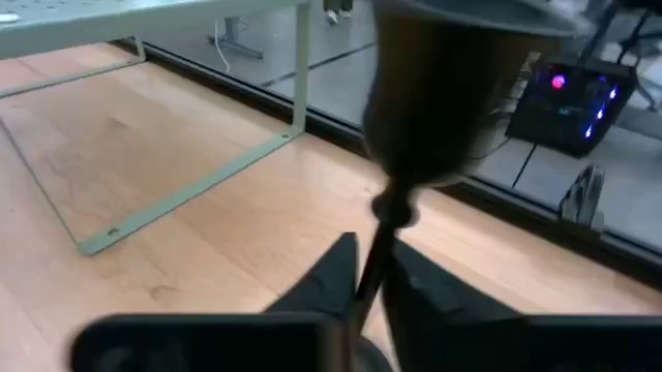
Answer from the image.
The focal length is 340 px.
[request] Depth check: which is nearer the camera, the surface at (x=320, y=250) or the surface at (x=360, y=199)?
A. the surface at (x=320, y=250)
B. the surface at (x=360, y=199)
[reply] A.
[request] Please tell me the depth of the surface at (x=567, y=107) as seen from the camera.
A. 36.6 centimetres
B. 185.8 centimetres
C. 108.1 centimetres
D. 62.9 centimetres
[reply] B.
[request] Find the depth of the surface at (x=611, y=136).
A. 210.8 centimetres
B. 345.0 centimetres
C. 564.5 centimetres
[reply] A.
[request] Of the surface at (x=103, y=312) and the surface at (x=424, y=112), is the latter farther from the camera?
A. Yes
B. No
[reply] B.
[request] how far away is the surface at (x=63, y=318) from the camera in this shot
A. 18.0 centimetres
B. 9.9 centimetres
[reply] A.
